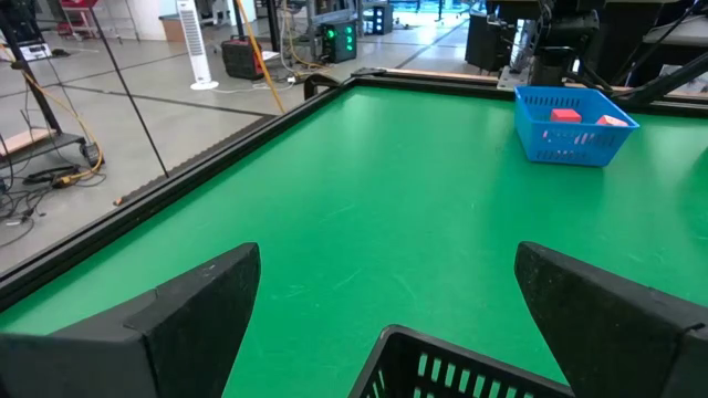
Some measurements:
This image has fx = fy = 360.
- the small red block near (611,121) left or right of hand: Right.
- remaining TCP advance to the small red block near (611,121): 32.5 cm.
